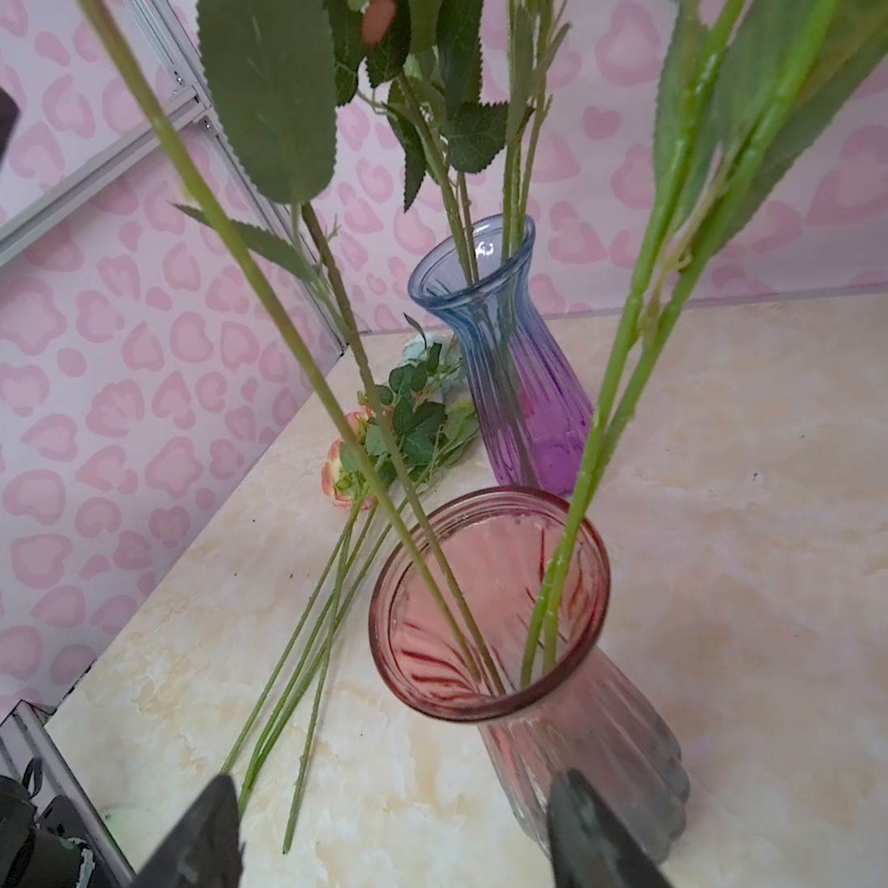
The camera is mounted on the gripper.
side shift to align with the purple vase at [534, 404] (millimetres; count left as positive) = -123
side shift to align with the ribbed pink vase at [555, 734] (millimetres; positive means left) = -72
the ribbed pink vase at [555, 734] forward separation from the jaw tips along the tool axis (millimetres) = 102
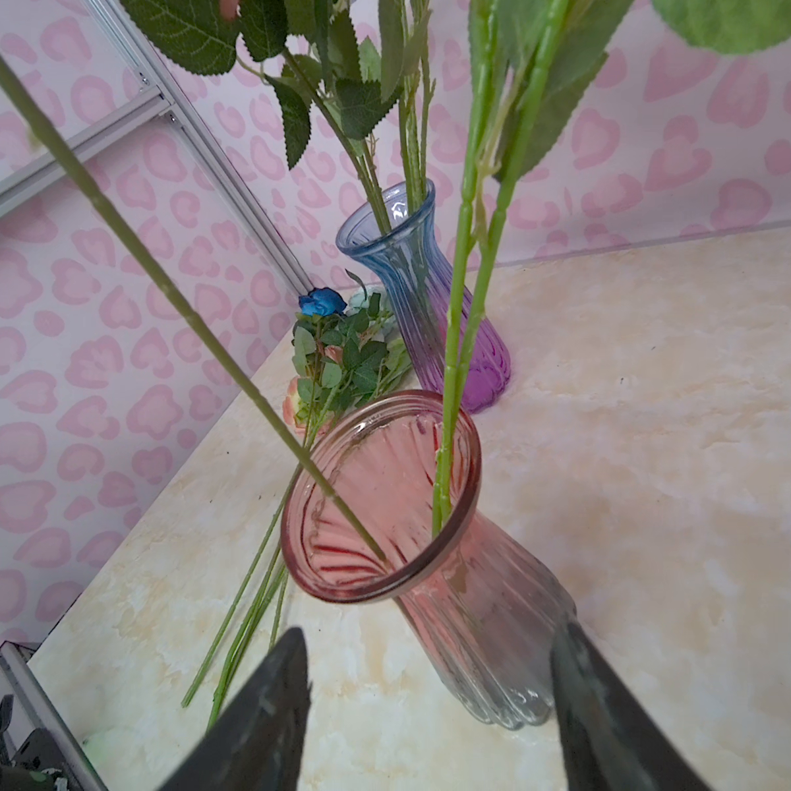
side shift to align with the ribbed pink vase at [481, 572] (millimetres; use signs: + is left) = -29
side shift to align with the purple vase at [402, 256] (millimetres; positive means left) = 17
the purple vase at [402, 256] forward separation from the jaw tips along the tool axis (millimetres) = 333
